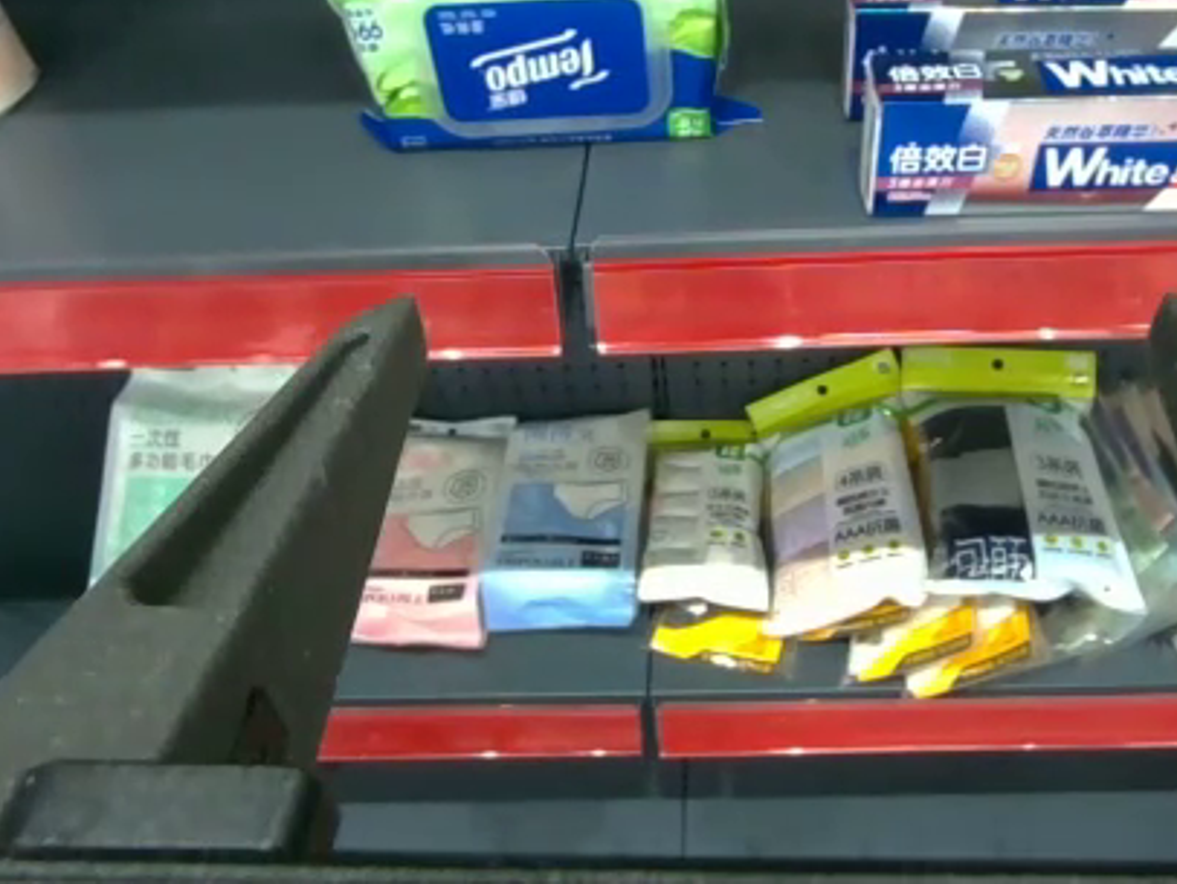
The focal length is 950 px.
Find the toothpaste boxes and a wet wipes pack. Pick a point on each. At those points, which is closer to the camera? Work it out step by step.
Toothpaste boxes: at (1117, 88), depth ≈ 35.9 cm
Wet wipes pack: at (529, 15), depth ≈ 40.2 cm
Depths: 35.9 < 40.2
Closer: toothpaste boxes
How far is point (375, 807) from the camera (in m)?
0.959
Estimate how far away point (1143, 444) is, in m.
0.760
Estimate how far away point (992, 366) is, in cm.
77.1
